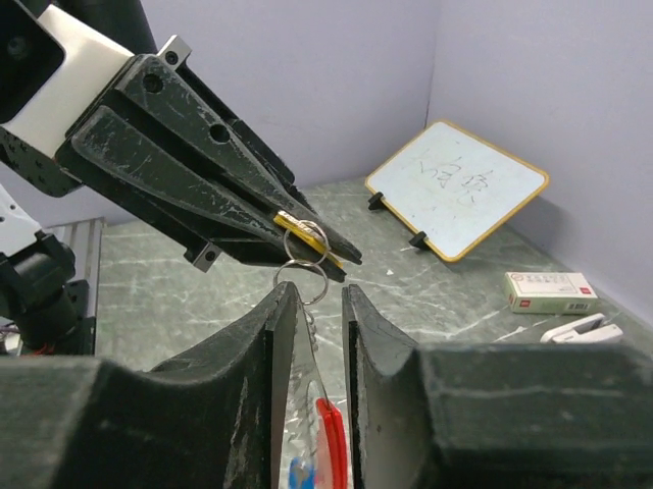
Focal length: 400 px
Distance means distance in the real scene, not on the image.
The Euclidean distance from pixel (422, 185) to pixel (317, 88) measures 288mm.
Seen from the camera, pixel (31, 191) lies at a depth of 694mm.
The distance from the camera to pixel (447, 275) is 644mm.
